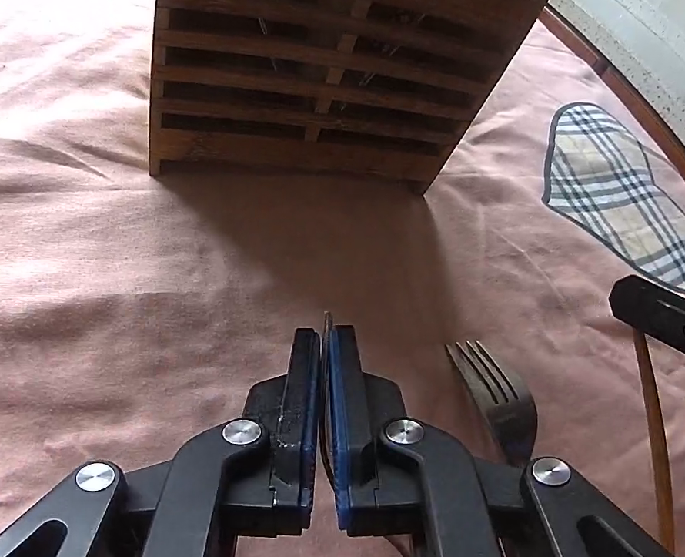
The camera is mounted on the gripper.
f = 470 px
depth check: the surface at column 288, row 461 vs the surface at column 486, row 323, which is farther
the surface at column 486, row 323

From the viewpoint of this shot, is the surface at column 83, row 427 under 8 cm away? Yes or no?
no

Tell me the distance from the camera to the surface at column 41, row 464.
11 cm

